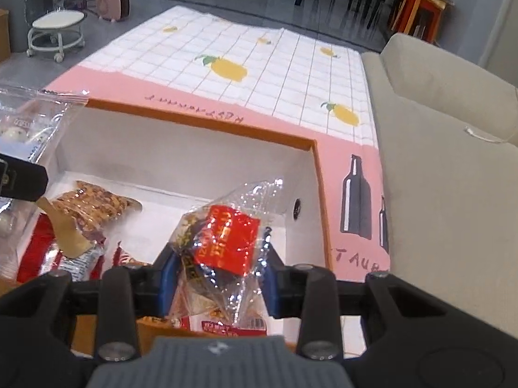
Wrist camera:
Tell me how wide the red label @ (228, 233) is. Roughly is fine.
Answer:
2 cm.
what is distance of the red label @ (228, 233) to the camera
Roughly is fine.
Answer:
13 cm.
